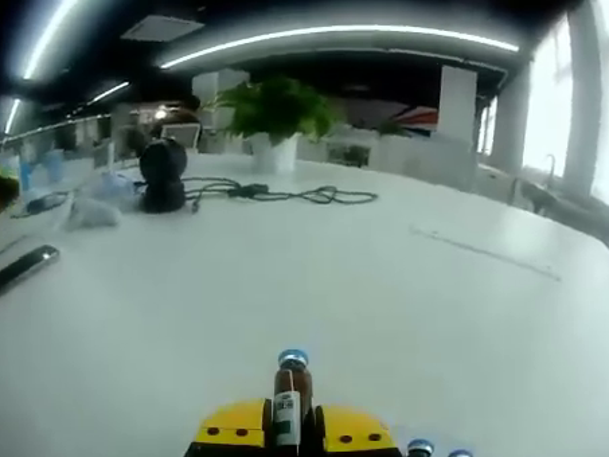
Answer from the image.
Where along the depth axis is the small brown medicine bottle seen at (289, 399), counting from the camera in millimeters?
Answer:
Looks like 93 mm.
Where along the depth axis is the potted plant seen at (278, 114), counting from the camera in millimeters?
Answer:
Looks like 760 mm.
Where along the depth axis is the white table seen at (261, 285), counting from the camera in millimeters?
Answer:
Looks like 281 mm.
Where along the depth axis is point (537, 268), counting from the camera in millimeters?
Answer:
Looks like 356 mm.
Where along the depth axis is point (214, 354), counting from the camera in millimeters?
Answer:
Looks like 188 mm.
